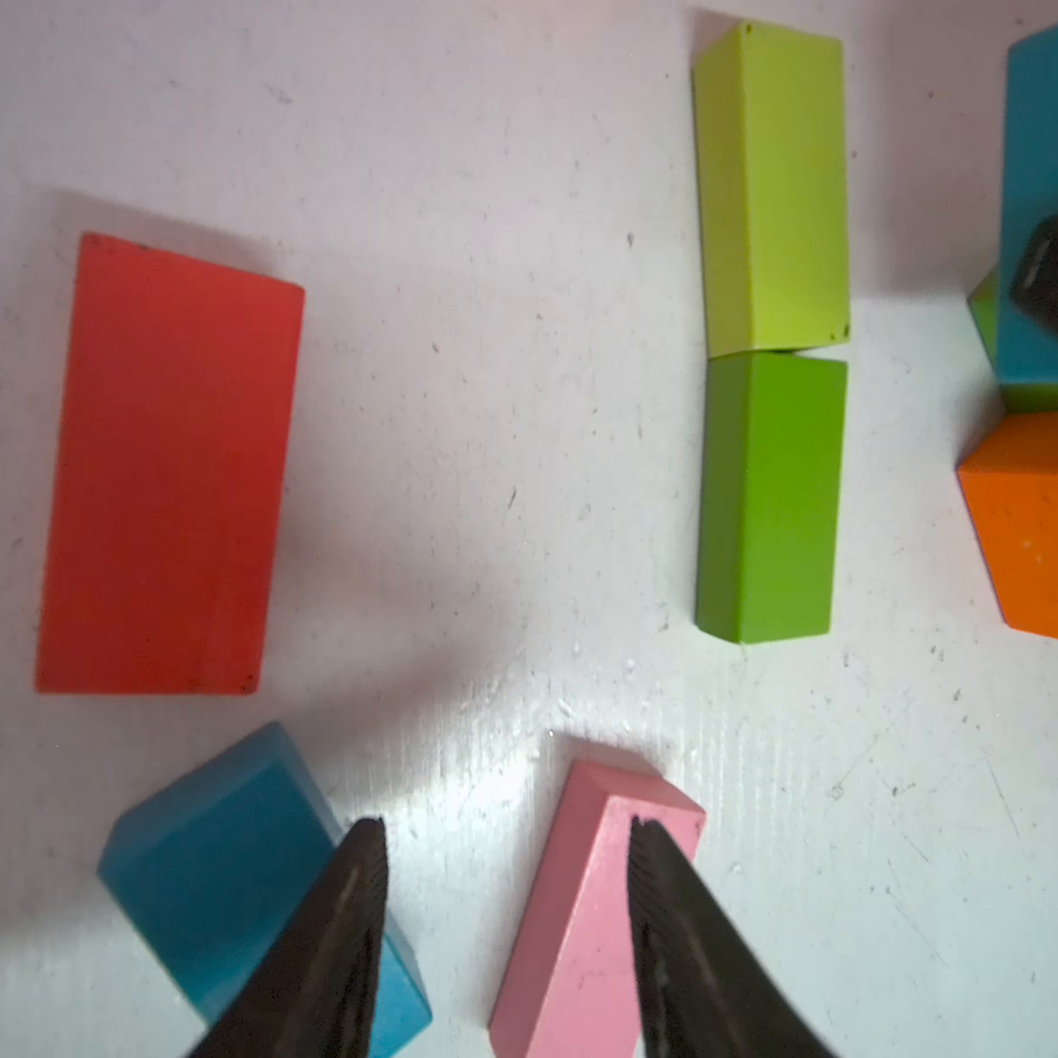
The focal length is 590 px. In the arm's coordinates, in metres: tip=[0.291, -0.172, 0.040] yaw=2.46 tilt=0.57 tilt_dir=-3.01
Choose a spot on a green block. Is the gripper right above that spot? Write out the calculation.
Green block: pixel (772, 394)
Where the gripper would land: (444, 771)
Error right in the picture ≈ 0.069 m
Error up in the picture ≈ 0.073 m
Picture right, in the arm's axes = (cos(yaw), sin(yaw)) = (cos(2.46), sin(2.46)) = (-0.777, 0.630)
Picture up, in the arm's axes = (-sin(yaw), cos(yaw)) = (-0.630, -0.777)
Move = error right * picture right + error up * picture up = 0.069 * (-0.777, 0.630) + 0.073 * (-0.630, -0.777) = (-0.100, -0.013) m
Goal = tip + move = (0.291, -0.172) + (-0.100, -0.013) = (0.191, -0.185) m
Length of the move = sqrt((-0.100)^2 + (-0.013)^2) = 0.101 m
Lined up (within 0.02 m)? 0.101 >= 0.02, so no
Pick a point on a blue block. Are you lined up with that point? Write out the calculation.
Blue block: pixel (219, 850)
Where the gripper would land: (444, 771)
Error right in the picture ≈ -0.041 m
Error up in the picture ≈ 0.001 m
Picture right, in the arm's axes = (cos(yaw), sin(yaw)) = (cos(2.46), sin(2.46)) = (-0.777, 0.630)
Picture up, in the arm's axes = (-sin(yaw), cos(yaw)) = (-0.630, -0.777)
Move = error right * picture right + error up * picture up = -0.041 * (-0.777, 0.630) + 0.001 * (-0.630, -0.777) = (0.031, -0.027) m
Goal = tip + move = (0.291, -0.172) + (0.031, -0.027) = (0.322, -0.199) m
Length of the move = sqrt(0.031^2 + (-0.027)^2) = 0.041 m
Lined up (within 0.02 m)? 0.041 >= 0.02, so no
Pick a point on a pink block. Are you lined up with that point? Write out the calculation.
Pink block: pixel (566, 1011)
Where the gripper would land: (444, 771)
Error right in the picture ≈ 0.022 m
Error up in the picture ≈ -0.046 m
Picture right, in the arm's axes = (cos(yaw), sin(yaw)) = (cos(2.46), sin(2.46)) = (-0.777, 0.630)
Picture up, in the arm's axes = (-sin(yaw), cos(yaw)) = (-0.630, -0.777)
Move = error right * picture right + error up * picture up = 0.022 * (-0.777, 0.630) + (-0.046) * (-0.630, -0.777) = (0.012, 0.050) m
Goal = tip + move = (0.291, -0.172) + (0.012, 0.050) = (0.303, -0.122) m
Length of the move = sqrt(0.012^2 + 0.050^2) = 0.051 m
Lined up (within 0.02 m)? 0.051 >= 0.02, so no
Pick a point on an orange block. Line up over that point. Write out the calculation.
Orange block: pixel (1054, 475)
Where the gripper would land: (444, 771)
Error right in the picture ≈ 0.158 m
Error up in the picture ≈ 0.056 m
Picture right, in the arm's axes = (cos(yaw), sin(yaw)) = (cos(2.46), sin(2.46)) = (-0.777, 0.630)
Picture up, in the arm's axes = (-sin(yaw), cos(yaw)) = (-0.630, -0.777)
Move = error right * picture right + error up * picture up = 0.158 * (-0.777, 0.630) + 0.056 * (-0.630, -0.777) = (-0.158, 0.056) m
Goal = tip + move = (0.291, -0.172) + (-0.158, 0.056) = (0.133, -0.116) m
Length of the move = sqrt((-0.158)^2 + 0.056^2) = 0.168 m
Lined up already (within 0.02 m)? 0.168 >= 0.02, so no
